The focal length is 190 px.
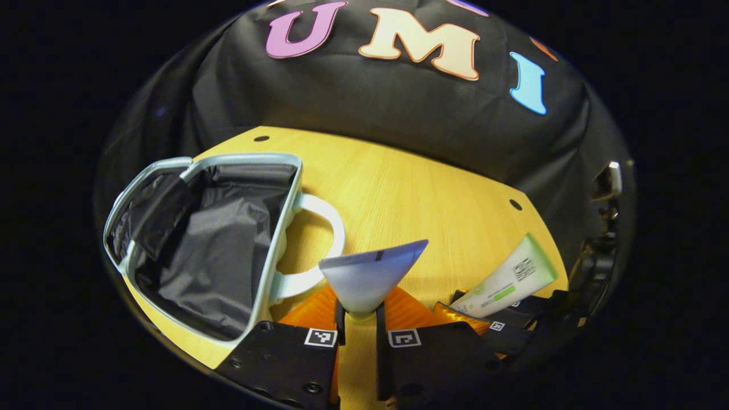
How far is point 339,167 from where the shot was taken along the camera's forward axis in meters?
0.42

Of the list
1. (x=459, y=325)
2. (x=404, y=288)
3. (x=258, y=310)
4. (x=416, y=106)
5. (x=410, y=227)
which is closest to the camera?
(x=459, y=325)

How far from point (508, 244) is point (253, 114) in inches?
38.02

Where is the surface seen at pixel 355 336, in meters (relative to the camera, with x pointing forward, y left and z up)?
(0.158, 0.010, -0.167)

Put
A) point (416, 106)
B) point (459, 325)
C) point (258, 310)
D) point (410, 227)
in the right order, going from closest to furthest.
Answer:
point (459, 325) → point (258, 310) → point (410, 227) → point (416, 106)

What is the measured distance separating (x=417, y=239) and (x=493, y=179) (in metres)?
0.48

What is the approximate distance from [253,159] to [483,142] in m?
0.61

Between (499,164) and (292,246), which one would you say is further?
(499,164)

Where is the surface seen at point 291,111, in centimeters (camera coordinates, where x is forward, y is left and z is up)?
(52.5, 25.8, 38.8)

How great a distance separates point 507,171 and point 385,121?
469mm

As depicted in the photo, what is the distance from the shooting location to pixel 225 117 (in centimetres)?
55.7

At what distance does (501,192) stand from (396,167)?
37.2cm

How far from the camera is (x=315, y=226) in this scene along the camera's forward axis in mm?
273

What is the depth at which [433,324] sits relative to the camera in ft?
0.24

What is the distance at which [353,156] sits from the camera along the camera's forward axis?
0.47 m

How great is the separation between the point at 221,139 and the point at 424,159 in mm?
939

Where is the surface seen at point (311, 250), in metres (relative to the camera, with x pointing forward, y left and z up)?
(0.240, 0.074, -0.068)

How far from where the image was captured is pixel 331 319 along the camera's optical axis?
0.08 metres

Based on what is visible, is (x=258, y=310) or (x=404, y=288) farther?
(x=404, y=288)

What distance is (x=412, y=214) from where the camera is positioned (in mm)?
328

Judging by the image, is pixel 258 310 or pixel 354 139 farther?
pixel 354 139

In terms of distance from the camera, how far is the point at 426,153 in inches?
21.04

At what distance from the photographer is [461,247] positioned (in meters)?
0.28
